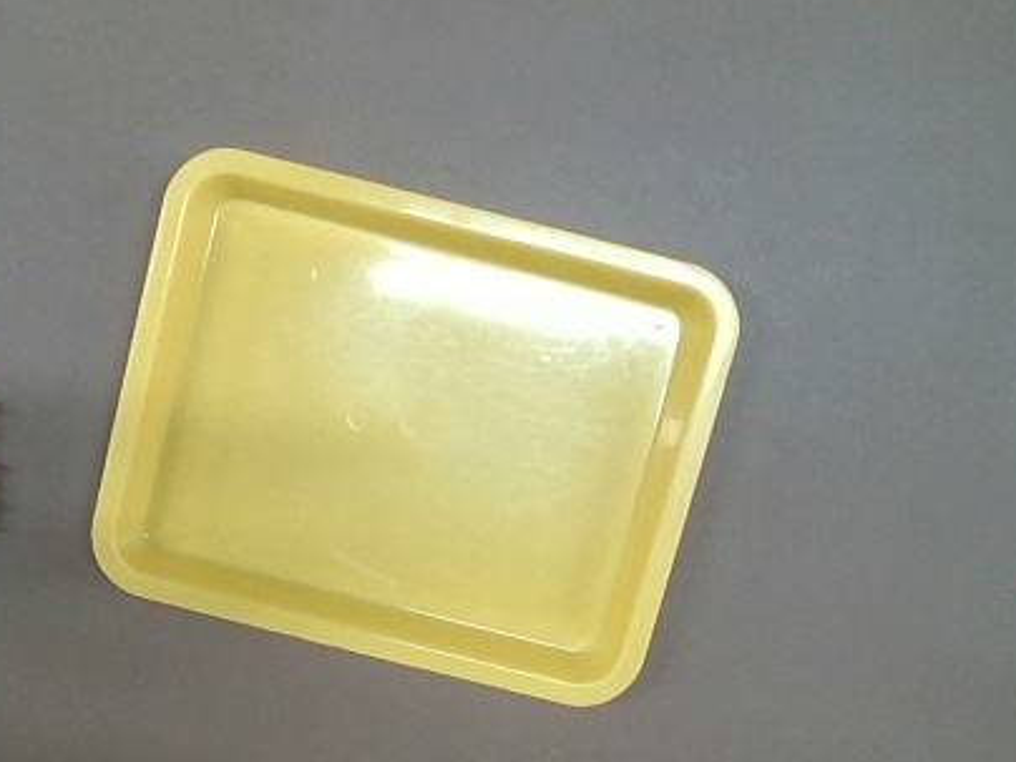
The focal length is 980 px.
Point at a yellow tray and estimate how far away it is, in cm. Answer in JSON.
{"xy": [411, 431], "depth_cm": 58.1}
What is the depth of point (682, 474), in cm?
55.4
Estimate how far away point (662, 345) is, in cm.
57.0
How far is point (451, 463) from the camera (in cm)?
58.2
